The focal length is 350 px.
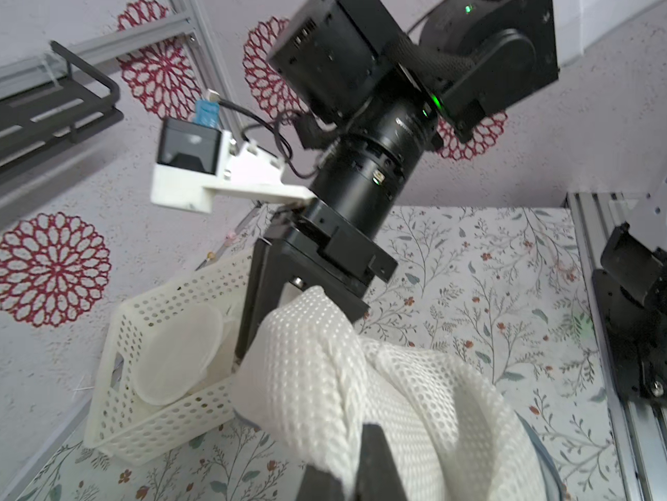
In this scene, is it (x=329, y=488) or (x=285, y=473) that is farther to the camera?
(x=285, y=473)

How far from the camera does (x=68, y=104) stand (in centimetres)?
49.9

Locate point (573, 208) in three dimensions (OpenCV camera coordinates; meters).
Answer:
(0.459, -0.076, 0.630)

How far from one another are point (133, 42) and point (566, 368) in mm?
833

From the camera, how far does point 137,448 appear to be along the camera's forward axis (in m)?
0.46

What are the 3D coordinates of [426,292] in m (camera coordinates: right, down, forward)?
(0.155, 0.066, 0.568)

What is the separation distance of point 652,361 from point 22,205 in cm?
86.5

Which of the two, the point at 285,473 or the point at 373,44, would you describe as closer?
the point at 373,44

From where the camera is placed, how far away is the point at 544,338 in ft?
1.51

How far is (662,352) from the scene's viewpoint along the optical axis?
400mm

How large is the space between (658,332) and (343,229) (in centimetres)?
44.9

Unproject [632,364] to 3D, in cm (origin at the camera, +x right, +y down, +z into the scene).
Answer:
(36.4, 12.9, 39.7)

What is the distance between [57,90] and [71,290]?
0.29m

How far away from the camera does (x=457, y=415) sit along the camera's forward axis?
132mm

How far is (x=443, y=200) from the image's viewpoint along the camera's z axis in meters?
0.78

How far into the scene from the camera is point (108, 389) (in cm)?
49.8

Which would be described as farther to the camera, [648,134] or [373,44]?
[648,134]

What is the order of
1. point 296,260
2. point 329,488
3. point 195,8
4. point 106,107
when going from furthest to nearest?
1. point 195,8
2. point 106,107
3. point 296,260
4. point 329,488

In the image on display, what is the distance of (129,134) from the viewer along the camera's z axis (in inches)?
26.29

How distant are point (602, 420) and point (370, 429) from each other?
1.442 ft

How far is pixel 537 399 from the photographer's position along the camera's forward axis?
1.336ft

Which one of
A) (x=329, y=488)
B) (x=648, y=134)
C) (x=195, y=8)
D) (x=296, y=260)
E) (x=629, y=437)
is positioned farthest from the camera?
(x=195, y=8)

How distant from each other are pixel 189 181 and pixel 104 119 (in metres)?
0.42
